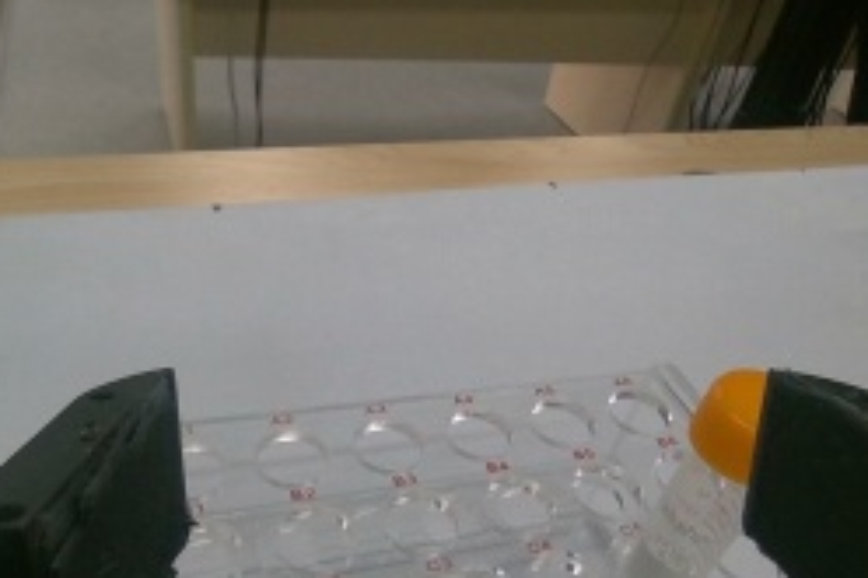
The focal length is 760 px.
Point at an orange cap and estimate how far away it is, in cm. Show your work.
Pixel: (726, 418)
Opposite edges: (716, 470), (734, 374)
Size in the image = √((734 - 716)² + (470 - 374)²) = 98 px
True size ≈ 1.8 cm
Depth = focal length × true size / size in the image = 760 × 1.8 / 98 = 14.0 cm
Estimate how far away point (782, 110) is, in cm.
142.9
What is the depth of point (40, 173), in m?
0.430
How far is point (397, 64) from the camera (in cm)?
239.8
